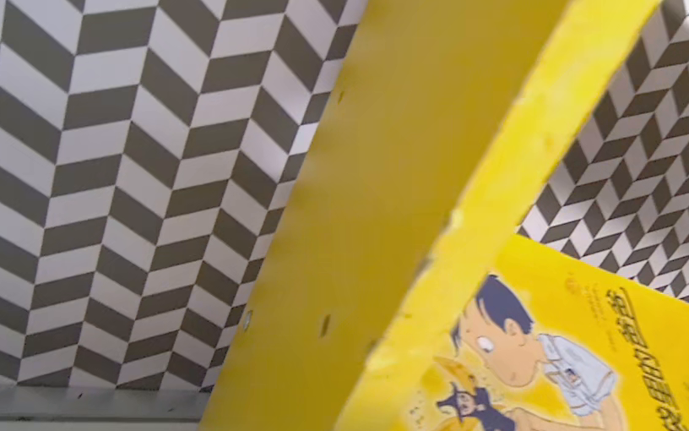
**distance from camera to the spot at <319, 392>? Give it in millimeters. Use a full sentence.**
The camera sees the spot at <319, 392> at a depth of 143 mm.

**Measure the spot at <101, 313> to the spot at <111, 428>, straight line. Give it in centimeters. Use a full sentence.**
distance from the spot at <101, 313> to the spot at <111, 428> is roughly 6.9 cm

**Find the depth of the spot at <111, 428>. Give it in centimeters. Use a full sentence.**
The camera is separated from the spot at <111, 428> by 42.5 cm.

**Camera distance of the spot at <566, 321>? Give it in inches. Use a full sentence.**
The estimated depth of the spot at <566, 321> from the camera is 9.5 in.

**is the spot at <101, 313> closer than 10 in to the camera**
No.

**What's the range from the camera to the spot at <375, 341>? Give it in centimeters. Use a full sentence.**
From the viewpoint of this photo, the spot at <375, 341> is 11.4 cm away.

